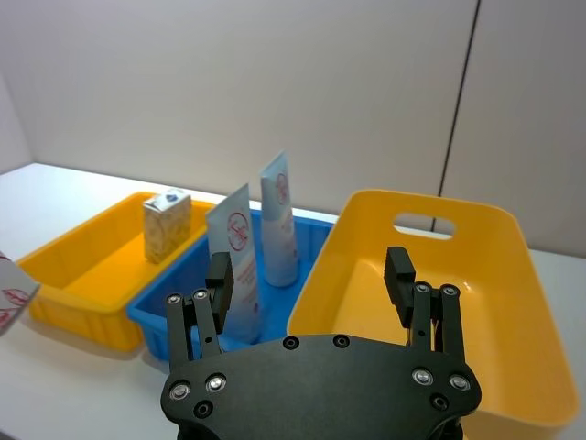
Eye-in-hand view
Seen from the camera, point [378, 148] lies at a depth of 0.531 meters.
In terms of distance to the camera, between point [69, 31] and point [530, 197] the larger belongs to point [69, 31].
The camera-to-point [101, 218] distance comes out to 0.491 meters.
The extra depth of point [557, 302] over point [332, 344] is 0.311 meters.
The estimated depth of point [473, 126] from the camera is 0.468 meters.
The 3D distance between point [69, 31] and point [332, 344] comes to 0.750 meters.
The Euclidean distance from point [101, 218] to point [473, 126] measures 0.515 meters.
